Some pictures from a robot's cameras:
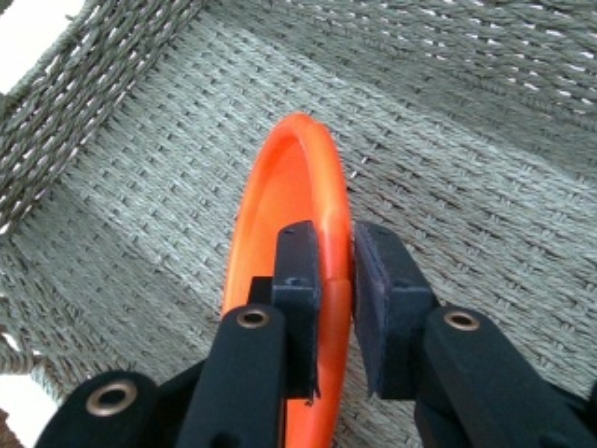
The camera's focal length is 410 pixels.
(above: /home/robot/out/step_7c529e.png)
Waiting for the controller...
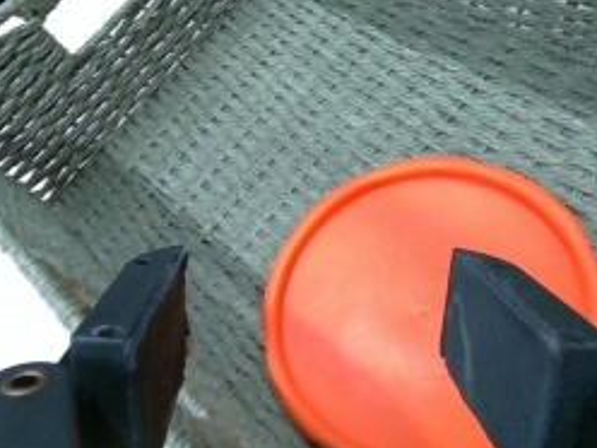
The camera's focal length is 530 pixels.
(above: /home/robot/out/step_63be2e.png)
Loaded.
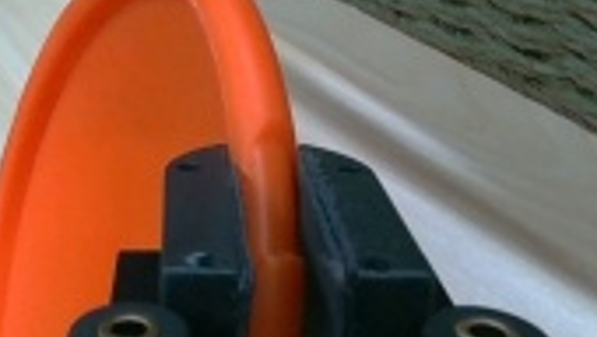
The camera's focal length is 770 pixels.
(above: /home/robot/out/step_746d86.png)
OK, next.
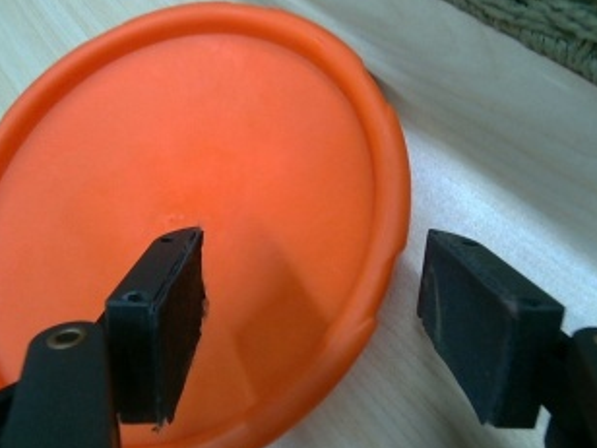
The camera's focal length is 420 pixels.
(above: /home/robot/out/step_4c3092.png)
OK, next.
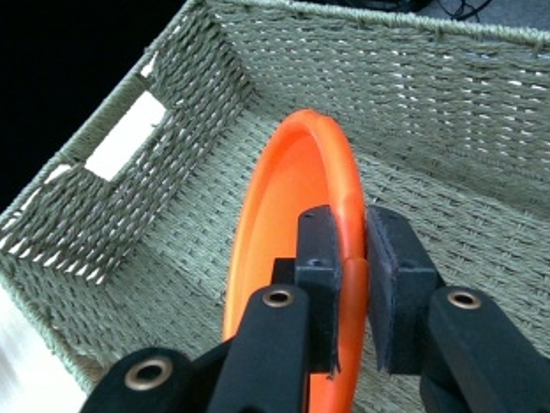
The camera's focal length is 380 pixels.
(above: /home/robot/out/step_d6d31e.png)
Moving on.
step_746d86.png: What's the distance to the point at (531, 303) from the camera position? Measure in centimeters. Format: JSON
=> {"answer_cm": 20.1}
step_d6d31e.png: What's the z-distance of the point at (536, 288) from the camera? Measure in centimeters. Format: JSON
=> {"answer_cm": 22.4}
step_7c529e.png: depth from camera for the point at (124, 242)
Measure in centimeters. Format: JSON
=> {"answer_cm": 26.4}
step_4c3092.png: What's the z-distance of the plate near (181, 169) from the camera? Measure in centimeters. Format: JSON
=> {"answer_cm": 14.0}
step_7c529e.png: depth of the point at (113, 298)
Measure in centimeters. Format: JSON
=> {"answer_cm": 25.3}
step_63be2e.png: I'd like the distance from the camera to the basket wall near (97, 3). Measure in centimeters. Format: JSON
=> {"answer_cm": 44.3}
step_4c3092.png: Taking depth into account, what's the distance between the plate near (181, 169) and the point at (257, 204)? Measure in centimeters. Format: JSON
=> {"answer_cm": 3.2}
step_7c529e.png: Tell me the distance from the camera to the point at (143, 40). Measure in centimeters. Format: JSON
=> {"answer_cm": 28.7}
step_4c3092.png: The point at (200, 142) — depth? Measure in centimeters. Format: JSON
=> {"answer_cm": 14.0}
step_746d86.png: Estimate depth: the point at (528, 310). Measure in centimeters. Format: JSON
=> {"answer_cm": 20.0}
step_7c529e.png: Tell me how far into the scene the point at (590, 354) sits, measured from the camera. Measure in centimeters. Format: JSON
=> {"answer_cm": 18.1}
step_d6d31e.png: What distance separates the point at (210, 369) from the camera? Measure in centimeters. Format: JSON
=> {"answer_cm": 6.4}
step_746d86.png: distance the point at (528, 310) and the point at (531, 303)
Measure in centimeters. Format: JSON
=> {"answer_cm": 0.2}
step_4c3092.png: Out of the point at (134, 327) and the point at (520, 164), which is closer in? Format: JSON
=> {"answer": "point at (134, 327)"}
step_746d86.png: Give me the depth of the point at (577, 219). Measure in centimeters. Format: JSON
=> {"answer_cm": 21.3}
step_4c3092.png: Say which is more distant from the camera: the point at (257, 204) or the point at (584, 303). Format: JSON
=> {"answer": "point at (257, 204)"}
